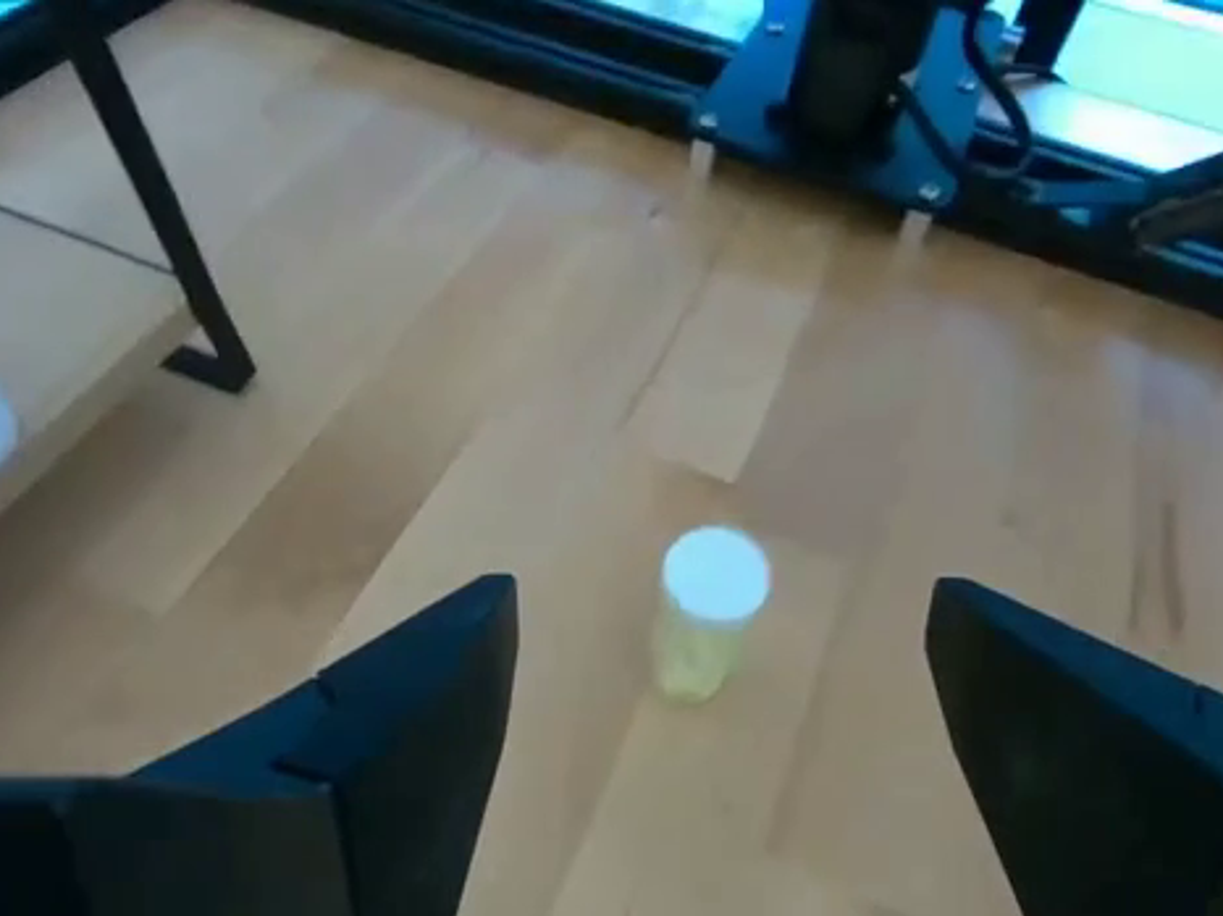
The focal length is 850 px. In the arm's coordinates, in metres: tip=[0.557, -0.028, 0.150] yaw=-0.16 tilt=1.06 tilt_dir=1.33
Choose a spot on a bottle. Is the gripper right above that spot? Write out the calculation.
Bottle: pixel (712, 612)
Spot straight below the gripper: (609, 911)
Error right in the picture ≈ 0.017 m
Error up in the picture ≈ 0.052 m
Picture right, in the arm's axes = (cos(yaw), sin(yaw)) = (cos(-0.16), sin(-0.16)) = (0.987, -0.159)
Picture up, in the arm's axes = (-sin(yaw), cos(yaw)) = (0.159, 0.987)
Move = error right × picture right + error up × picture up = 0.017 × (0.987, -0.159) + 0.052 × (0.159, 0.987) = (0.025, 0.049) m
New position = tip + move = (0.557, -0.028) + (0.025, 0.049) = (0.582, 0.021) m
Distance to move = √(0.025² + 0.049²) = 0.055 m
Lined up (within 0.02 m)? 0.055 ≥ 0.02, so no
